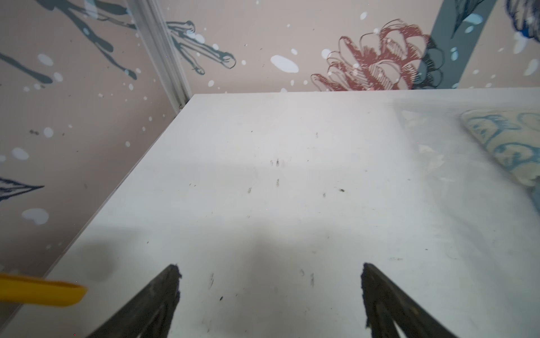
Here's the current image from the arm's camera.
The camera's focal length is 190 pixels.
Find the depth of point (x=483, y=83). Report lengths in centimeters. 39.6 centimetres
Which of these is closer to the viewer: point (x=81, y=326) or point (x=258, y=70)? point (x=81, y=326)
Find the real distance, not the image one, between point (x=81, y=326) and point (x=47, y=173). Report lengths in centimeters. 20.3 centimetres
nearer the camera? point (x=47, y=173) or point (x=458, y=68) point (x=47, y=173)
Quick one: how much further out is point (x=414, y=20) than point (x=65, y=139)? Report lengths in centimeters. 7.4 centimetres
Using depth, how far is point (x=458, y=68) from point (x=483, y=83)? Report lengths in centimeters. 6.8 centimetres
